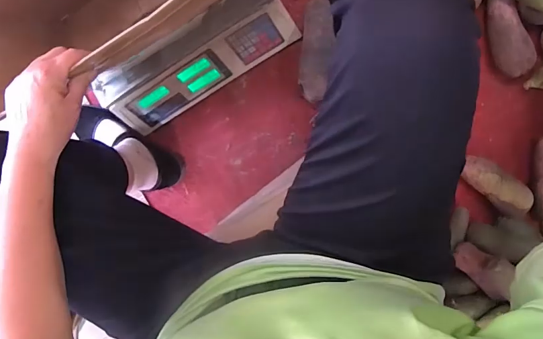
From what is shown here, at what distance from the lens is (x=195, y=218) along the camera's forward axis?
799 mm

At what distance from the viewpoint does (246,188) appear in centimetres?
76.7

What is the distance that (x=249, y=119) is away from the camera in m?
0.72

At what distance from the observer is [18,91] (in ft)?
1.05

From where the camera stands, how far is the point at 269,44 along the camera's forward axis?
0.65 m

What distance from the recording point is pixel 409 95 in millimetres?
291

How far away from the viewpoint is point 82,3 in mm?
565

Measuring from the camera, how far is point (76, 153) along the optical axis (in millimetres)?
539

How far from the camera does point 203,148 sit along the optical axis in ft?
2.44
